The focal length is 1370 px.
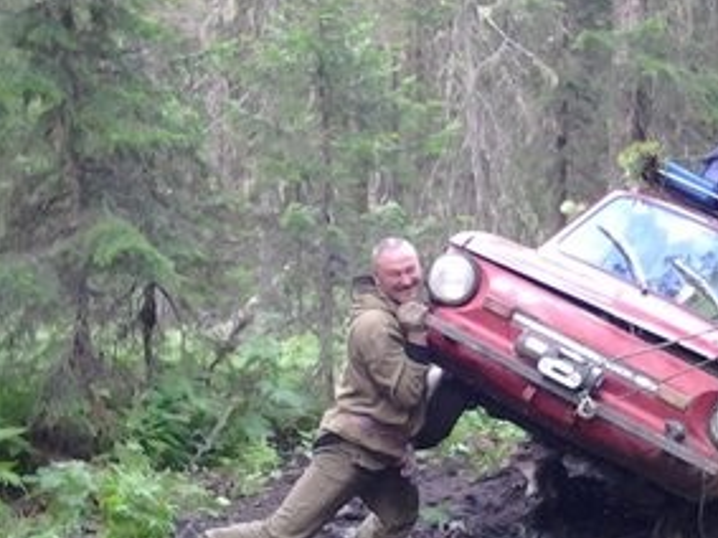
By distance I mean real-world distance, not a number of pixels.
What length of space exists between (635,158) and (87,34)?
4.98m

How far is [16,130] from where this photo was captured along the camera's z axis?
11980 millimetres

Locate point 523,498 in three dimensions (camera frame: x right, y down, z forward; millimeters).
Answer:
(1221, 1701, 10037)

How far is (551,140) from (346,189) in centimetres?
695

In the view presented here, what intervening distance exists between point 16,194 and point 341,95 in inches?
125

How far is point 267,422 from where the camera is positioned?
12.6 m

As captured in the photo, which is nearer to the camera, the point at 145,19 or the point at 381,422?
the point at 381,422

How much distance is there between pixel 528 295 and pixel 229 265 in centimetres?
586

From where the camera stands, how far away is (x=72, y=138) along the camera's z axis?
11.9 metres

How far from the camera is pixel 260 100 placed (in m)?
14.5

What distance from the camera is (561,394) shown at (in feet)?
22.9

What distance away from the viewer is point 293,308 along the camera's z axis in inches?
557

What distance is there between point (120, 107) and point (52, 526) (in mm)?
4022

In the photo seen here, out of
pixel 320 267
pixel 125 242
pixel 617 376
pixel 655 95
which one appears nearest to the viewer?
pixel 617 376

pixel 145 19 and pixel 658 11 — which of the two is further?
pixel 658 11

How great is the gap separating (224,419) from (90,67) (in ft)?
10.7

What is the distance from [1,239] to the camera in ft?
39.5

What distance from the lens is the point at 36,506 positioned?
414 inches

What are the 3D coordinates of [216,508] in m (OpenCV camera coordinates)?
(-1.03, 1.75, 9.92)

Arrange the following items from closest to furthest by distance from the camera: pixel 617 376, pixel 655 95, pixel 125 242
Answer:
pixel 617 376 < pixel 125 242 < pixel 655 95

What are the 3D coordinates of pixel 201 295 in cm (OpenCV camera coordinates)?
(-143, 25, 1251)

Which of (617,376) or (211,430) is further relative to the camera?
(211,430)

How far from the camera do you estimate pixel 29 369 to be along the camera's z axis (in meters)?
12.1
